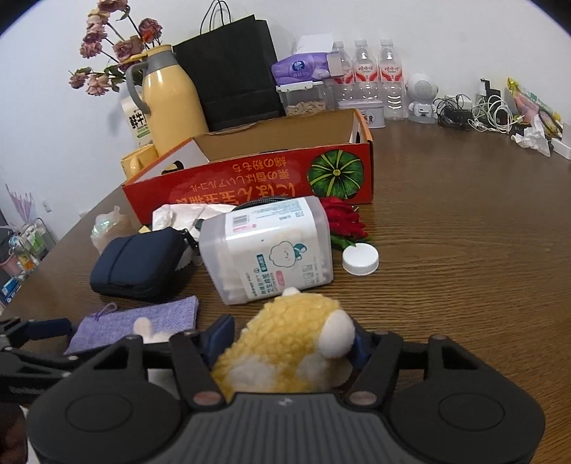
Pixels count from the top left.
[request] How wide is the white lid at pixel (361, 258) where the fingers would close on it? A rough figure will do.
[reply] 1 inch.
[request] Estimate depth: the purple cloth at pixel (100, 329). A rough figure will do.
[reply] 8 inches.
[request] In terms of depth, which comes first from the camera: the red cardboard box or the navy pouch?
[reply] The navy pouch.
